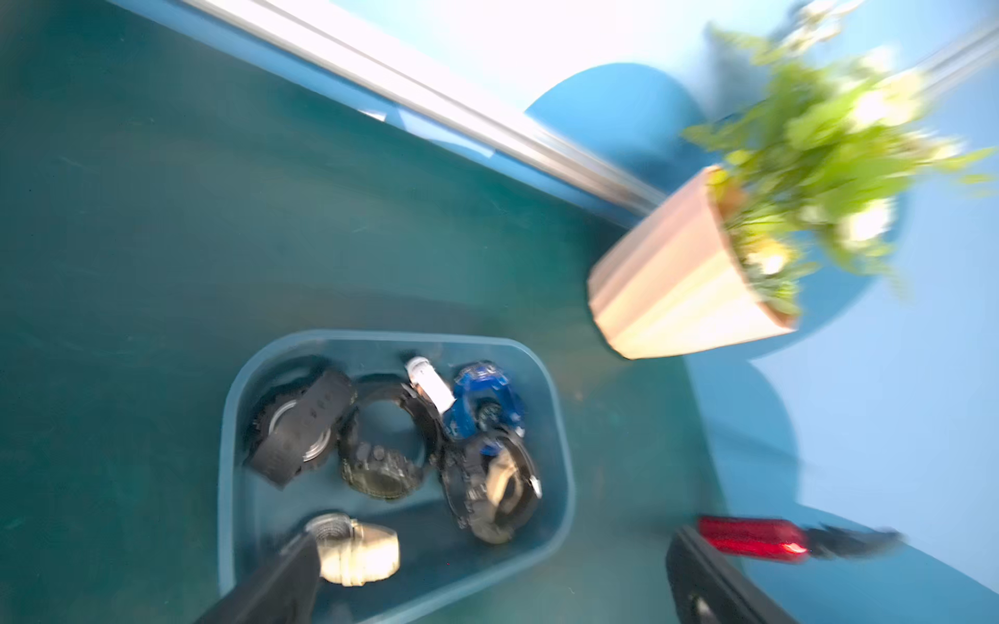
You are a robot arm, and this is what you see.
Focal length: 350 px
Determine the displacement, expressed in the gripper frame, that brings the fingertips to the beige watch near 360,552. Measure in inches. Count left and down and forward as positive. +3, +4, +2
